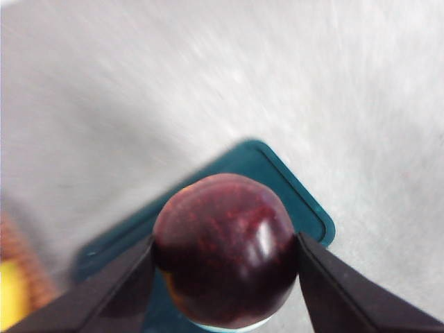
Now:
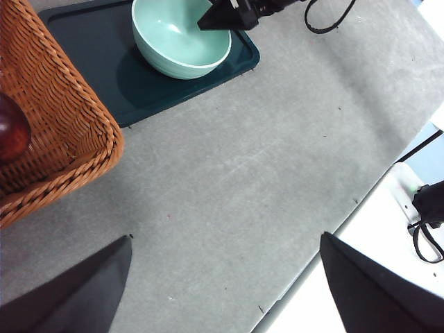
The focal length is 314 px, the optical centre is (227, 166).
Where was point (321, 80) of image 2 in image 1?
[426, 233]
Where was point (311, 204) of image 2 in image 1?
out of view
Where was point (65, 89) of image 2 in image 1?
out of view
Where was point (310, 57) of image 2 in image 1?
[407, 199]
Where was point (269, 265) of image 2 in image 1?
out of view
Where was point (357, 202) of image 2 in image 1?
out of view
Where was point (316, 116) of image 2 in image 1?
[422, 300]
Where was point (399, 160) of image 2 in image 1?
out of view
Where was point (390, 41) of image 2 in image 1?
out of view
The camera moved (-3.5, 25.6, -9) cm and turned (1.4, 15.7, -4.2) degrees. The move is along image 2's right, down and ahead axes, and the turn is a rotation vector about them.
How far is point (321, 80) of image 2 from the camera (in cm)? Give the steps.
Same point in image 1: (426, 233)
Lens distortion: small
Corrected for the turn = (426, 233) rotated by (-1.4, -15.7, 4.2) degrees = (317, 243)
Shift in y = 243 - 80 = 163 px
Pixels from centre = 243 - 166 = 77 px
Depth = (focal length · move down - pixels from centre · move ahead) / shift = (314 · 25.6 - 77 · (-9)) / 163 = (8038.4 - (-693)) / 163 = 8731.4 / 163 = 53.6 cm
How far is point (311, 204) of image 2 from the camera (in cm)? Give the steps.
Same point in image 1: out of view, so can't triangulate
Depth by eye ≈ 42.8 cm
